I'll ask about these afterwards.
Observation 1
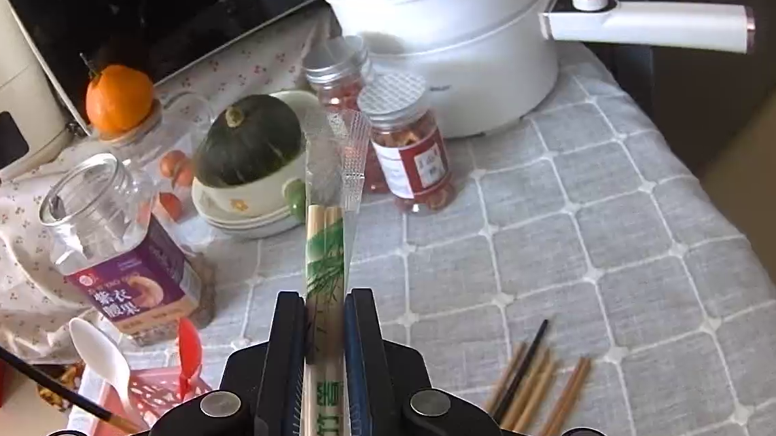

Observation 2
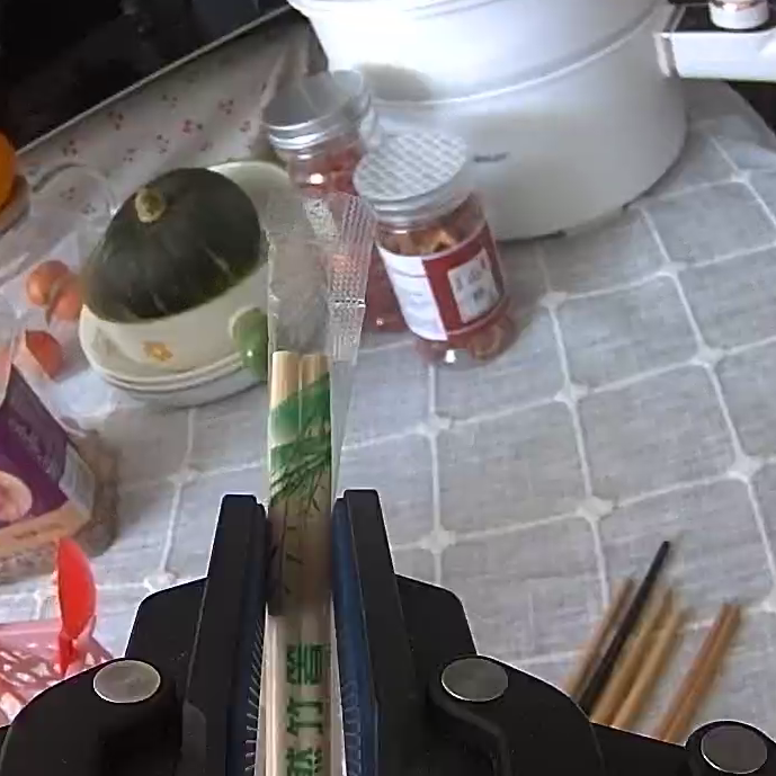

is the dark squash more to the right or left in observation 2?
left

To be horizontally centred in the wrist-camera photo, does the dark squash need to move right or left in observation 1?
right

